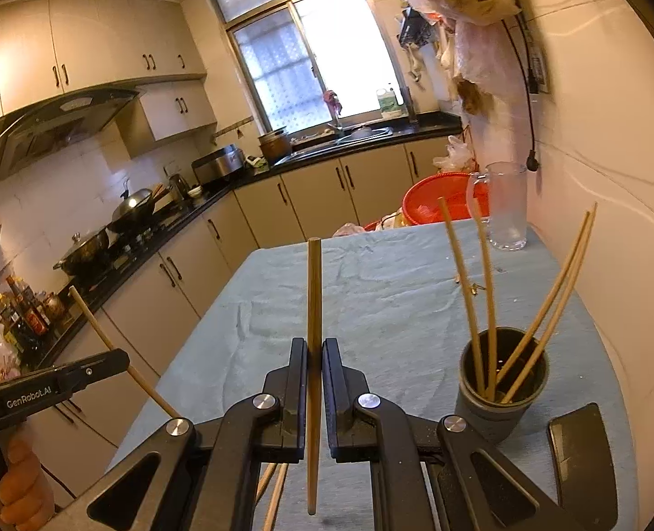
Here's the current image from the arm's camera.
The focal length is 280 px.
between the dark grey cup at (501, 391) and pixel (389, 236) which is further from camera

pixel (389, 236)

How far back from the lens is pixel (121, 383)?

78.1 centimetres

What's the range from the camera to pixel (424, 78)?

147.3 centimetres

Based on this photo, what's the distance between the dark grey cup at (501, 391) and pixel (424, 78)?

192.2 centimetres

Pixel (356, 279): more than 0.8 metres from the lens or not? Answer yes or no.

no

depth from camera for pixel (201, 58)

162.7 centimetres

